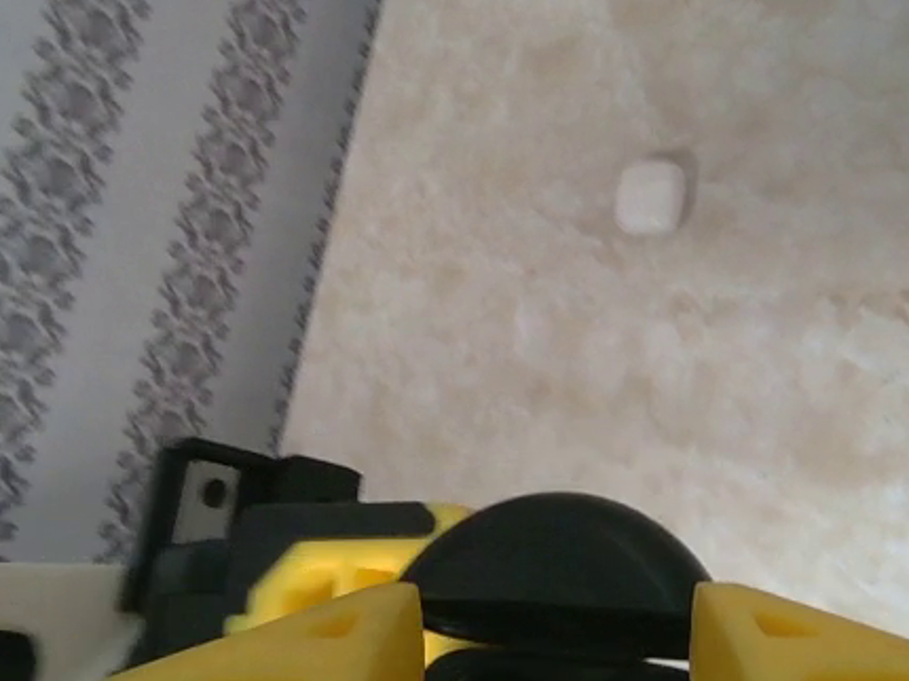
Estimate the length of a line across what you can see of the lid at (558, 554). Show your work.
Actual size ≈ 2.1 cm
Opposite edges: (547, 649), (565, 494)
Size in pixels = √((565 − 547)² + (649 − 494)²) = 156 px
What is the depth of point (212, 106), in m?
0.717
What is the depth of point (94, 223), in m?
0.653
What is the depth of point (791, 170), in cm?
47.2
